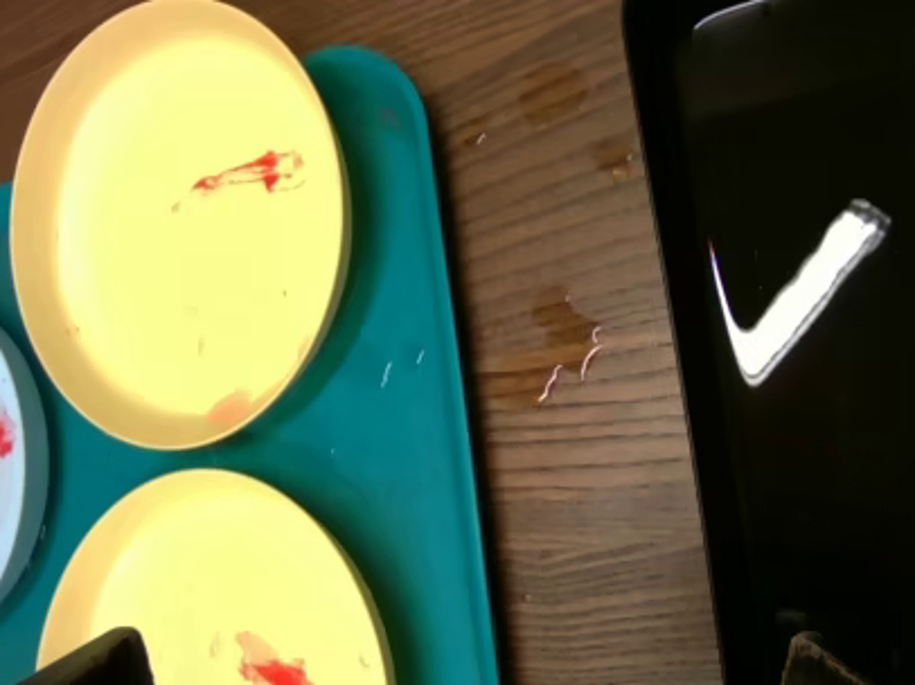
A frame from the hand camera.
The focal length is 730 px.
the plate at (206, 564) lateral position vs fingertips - Left: 11 centimetres
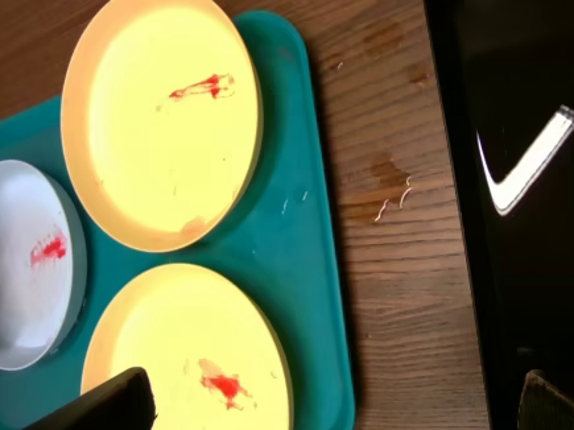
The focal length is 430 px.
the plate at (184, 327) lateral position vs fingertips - Left: 11 centimetres
